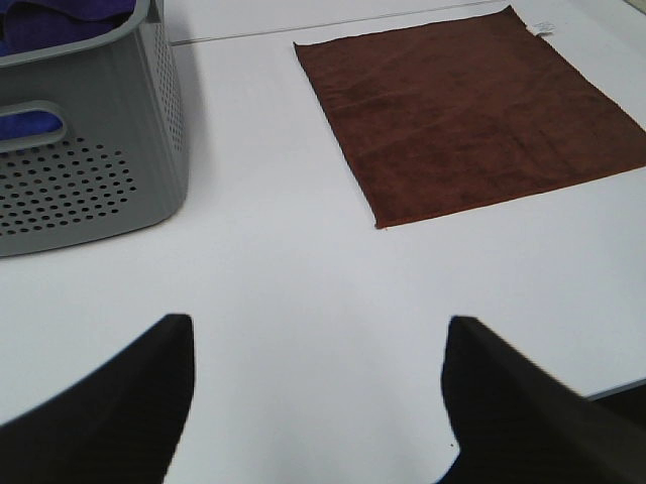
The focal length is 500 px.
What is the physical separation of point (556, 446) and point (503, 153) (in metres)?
0.501

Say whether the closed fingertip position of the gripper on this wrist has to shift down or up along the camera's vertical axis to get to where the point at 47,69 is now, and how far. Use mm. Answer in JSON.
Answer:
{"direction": "up", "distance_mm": 126}

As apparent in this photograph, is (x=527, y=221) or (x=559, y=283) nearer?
(x=559, y=283)

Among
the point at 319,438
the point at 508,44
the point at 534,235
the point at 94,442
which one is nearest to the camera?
the point at 94,442

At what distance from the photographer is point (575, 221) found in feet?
1.557

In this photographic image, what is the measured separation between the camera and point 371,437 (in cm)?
34.7

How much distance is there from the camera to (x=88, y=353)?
1.272 feet

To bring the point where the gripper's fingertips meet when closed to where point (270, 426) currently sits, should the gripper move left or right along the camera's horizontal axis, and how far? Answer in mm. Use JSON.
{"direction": "left", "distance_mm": 36}

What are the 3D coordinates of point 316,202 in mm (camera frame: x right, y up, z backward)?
(-5, 18, -491)

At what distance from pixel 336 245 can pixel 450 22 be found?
432mm

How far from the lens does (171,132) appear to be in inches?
17.00

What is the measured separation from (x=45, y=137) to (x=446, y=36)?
53.4 cm

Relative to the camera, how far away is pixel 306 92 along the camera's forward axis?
60.8cm

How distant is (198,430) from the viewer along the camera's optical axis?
35.0 cm

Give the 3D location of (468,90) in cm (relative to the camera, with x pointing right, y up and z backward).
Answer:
(17.9, 15.8, -60.8)

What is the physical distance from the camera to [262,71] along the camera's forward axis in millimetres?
636

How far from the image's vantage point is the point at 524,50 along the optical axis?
2.183ft

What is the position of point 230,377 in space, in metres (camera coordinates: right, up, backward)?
(-0.068, -0.118, -0.375)

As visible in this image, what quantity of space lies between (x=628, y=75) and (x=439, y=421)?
52.1cm

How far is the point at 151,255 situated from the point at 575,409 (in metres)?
0.415

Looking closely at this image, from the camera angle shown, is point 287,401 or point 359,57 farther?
point 359,57

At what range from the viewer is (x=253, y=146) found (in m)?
0.543

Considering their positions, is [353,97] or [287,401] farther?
[353,97]

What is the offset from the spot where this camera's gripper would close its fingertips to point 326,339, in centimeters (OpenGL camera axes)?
(0.4, -6.3, -27.4)

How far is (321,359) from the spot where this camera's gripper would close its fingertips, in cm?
27.4

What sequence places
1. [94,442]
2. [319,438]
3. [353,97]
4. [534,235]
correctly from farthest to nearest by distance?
[353,97] > [534,235] > [319,438] > [94,442]

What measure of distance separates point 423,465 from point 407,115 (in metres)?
0.375
